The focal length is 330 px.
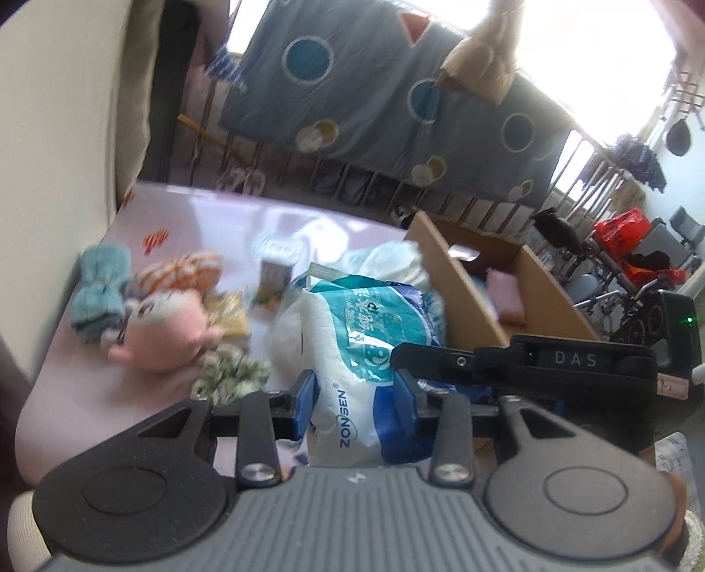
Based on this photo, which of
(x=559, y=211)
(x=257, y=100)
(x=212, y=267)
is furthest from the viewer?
(x=559, y=211)

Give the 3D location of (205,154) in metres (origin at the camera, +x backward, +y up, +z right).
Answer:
(-1.378, 0.718, -0.738)

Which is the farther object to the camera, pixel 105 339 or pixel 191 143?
pixel 191 143

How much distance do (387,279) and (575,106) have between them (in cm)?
189.5

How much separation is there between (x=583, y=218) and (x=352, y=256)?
6.808 ft

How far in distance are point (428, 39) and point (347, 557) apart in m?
1.583

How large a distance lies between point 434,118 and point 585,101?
1035 mm

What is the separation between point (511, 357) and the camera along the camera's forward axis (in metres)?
0.125

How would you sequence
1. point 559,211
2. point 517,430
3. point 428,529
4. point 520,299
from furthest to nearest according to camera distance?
point 559,211 → point 520,299 → point 517,430 → point 428,529

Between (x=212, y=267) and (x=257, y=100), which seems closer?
(x=212, y=267)

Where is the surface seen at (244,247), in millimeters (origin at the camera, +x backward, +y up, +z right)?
(-501, 84, -178)

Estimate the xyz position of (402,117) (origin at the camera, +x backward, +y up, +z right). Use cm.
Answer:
(-131.8, 83.1, 21.2)

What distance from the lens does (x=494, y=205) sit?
67.82 inches

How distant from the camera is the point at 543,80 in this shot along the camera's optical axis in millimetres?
1239

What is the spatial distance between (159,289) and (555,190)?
207.7 cm

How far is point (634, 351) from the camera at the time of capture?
0.105 meters

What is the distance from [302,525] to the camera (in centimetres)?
4.6

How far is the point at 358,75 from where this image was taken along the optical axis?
116.8 cm

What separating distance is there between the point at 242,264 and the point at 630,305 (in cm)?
179.6

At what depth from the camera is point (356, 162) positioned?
1461mm

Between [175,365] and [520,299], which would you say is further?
[520,299]

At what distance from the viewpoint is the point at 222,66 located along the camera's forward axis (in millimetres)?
656

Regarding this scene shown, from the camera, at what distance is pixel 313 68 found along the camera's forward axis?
1124 mm
